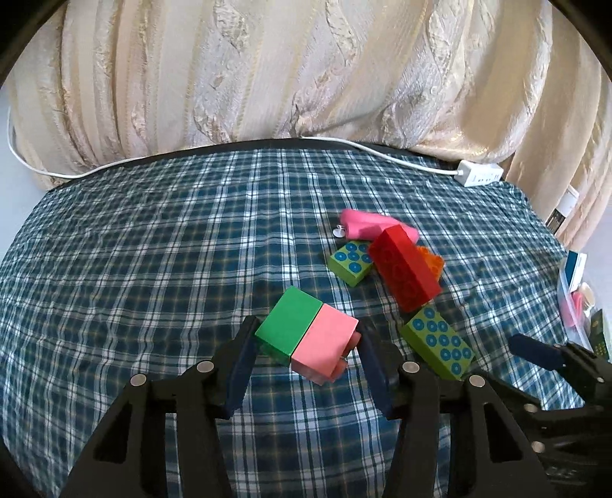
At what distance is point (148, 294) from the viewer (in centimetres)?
16.6

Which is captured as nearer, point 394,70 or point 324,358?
point 324,358

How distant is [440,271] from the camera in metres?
0.18

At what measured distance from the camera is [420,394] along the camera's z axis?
62 millimetres

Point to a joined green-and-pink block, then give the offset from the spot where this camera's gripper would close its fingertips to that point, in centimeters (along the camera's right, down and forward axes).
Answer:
(308, 333), offset (0.1, -0.1, -2.7)

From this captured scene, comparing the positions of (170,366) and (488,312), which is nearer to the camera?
(170,366)

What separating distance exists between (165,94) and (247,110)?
0.15 metres

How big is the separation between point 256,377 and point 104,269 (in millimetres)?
192

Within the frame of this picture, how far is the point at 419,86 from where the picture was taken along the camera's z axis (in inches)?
9.98

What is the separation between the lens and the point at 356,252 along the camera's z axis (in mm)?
197

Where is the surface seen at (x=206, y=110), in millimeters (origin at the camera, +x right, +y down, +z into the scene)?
(-169, -251, 313)

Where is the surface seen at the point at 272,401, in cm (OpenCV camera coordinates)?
(-2.1, 8.7, 12.5)

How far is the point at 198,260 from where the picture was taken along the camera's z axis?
195 millimetres

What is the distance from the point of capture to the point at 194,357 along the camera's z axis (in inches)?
5.43

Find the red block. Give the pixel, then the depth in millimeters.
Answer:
[402,268], 165 millimeters

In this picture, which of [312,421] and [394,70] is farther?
[394,70]

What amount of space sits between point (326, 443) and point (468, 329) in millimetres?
150

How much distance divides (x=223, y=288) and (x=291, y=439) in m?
0.12

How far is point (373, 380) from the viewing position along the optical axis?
0.276 feet
